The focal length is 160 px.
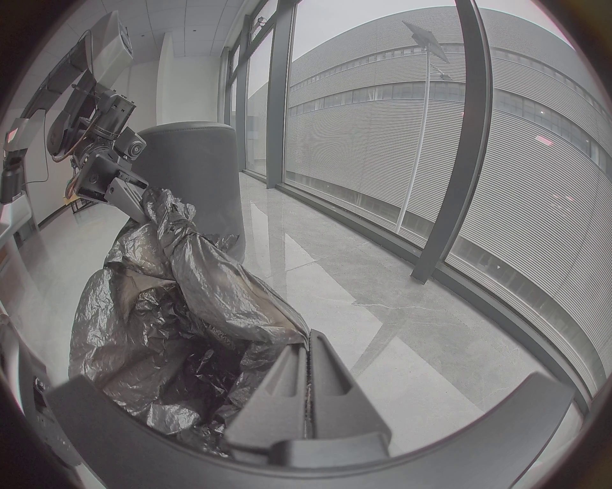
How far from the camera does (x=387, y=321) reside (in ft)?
1.27

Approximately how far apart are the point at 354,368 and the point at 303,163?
1.22m

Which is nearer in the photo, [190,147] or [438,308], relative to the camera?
[190,147]

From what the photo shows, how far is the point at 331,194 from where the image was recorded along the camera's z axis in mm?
1004

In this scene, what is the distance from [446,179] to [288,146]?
46.42 inches

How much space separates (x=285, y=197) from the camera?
1.27 m

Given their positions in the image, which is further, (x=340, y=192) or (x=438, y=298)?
(x=340, y=192)

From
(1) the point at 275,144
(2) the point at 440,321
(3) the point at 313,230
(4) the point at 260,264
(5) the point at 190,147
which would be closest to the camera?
(5) the point at 190,147

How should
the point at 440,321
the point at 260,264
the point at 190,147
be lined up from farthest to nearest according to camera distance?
the point at 260,264
the point at 440,321
the point at 190,147

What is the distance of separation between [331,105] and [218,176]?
0.86 metres

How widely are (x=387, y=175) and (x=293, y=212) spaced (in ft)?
1.86

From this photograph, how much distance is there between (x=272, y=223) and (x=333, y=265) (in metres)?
0.43

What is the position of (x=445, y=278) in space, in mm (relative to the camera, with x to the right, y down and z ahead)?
(514, 124, 495)

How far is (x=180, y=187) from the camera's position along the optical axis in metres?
0.27

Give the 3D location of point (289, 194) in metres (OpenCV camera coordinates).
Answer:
(-0.130, -0.402, 1.276)

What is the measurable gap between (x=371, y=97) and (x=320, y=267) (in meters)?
0.80

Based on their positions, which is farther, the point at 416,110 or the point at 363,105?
the point at 363,105

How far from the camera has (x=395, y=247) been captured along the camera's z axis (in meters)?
0.65

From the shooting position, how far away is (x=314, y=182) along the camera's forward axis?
3.635 ft

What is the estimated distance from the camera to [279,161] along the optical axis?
1348 mm

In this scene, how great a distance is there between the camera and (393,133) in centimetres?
57.0

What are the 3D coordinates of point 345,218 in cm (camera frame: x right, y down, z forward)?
(20.9, -14.2, 86.5)

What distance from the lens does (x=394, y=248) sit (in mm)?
661
